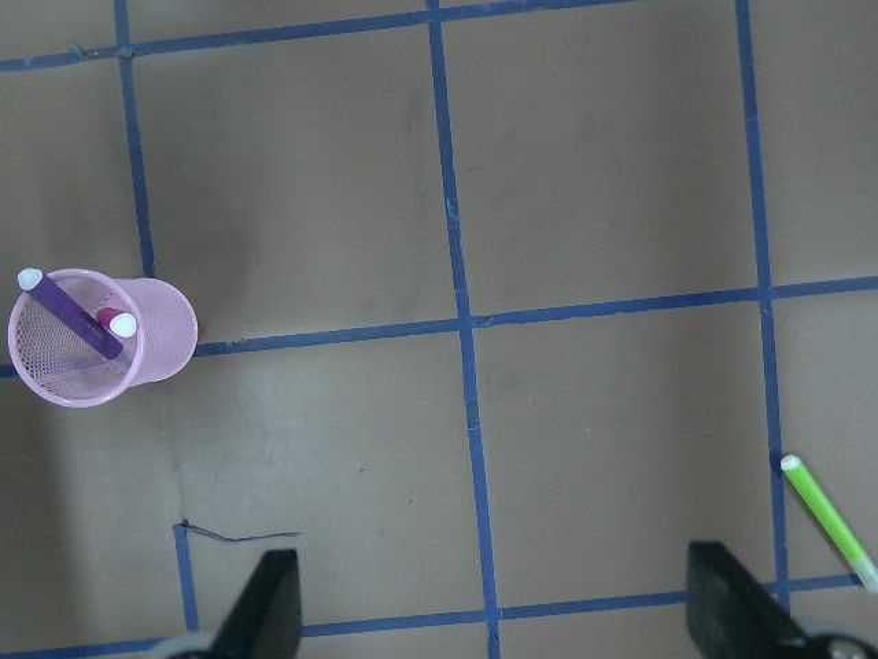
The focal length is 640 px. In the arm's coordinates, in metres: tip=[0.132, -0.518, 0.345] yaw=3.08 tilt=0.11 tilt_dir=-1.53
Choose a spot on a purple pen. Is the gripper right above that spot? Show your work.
Purple pen: pixel (34, 282)
Going straight down, the gripper lands at: (464, 402)
Offset right in the picture ~ -0.250 m
Offset up in the picture ~ 0.092 m
Picture right, in the arm's axes = (cos(yaw), sin(yaw)) = (cos(3.08), sin(3.08)) = (-0.998, 0.062)
Picture up, in the arm's axes = (-sin(yaw), cos(yaw)) = (-0.062, -0.998)
Move = offset right * picture right + offset up * picture up = -0.250 * (-0.998, 0.062) + 0.092 * (-0.062, -0.998) = (0.244, -0.107) m
New position = tip + move = (0.132, -0.518) + (0.244, -0.107) = (0.376, -0.625) m
Length of the move = sqrt(0.244**2 + (-0.107)**2) = 0.266 m
Lined up (within 0.02 m)? 0.266 >= 0.02, so no
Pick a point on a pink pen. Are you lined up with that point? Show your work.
Pink pen: pixel (117, 321)
Going straight down, the gripper lands at: (464, 402)
Offset right in the picture ~ -0.210 m
Offset up in the picture ~ 0.068 m
Picture right, in the arm's axes = (cos(yaw), sin(yaw)) = (cos(3.08), sin(3.08)) = (-0.998, 0.062)
Picture up, in the arm's axes = (-sin(yaw), cos(yaw)) = (-0.062, -0.998)
Move = offset right * picture right + offset up * picture up = -0.210 * (-0.998, 0.062) + 0.068 * (-0.062, -0.998) = (0.205, -0.081) m
New position = tip + move = (0.132, -0.518) + (0.205, -0.081) = (0.337, -0.599) m
Length of the move = sqrt(0.205**2 + (-0.081)**2) = 0.220 m
Lined up (within 0.02 m)? 0.220 >= 0.02, so no
